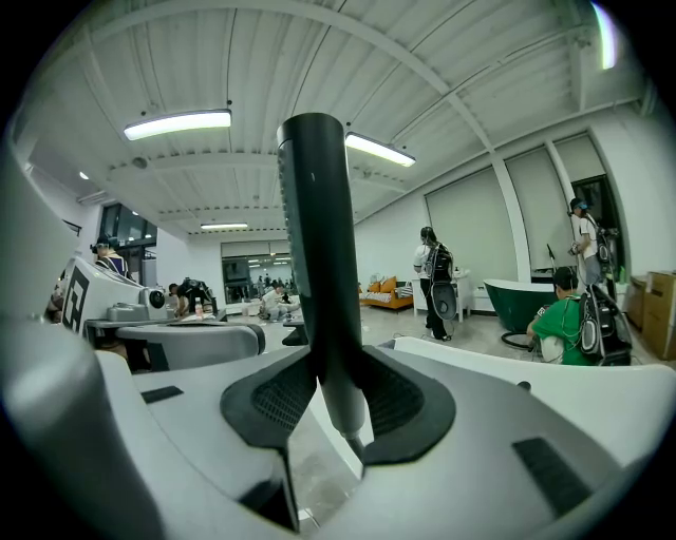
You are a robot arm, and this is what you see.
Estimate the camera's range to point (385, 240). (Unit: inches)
171.2 inches
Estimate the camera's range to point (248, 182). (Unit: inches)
102.5 inches
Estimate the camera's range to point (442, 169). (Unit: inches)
97.1 inches
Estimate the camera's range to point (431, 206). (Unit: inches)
122.2 inches
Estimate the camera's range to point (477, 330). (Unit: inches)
70.1 inches
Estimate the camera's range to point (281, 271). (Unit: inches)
198.7 inches
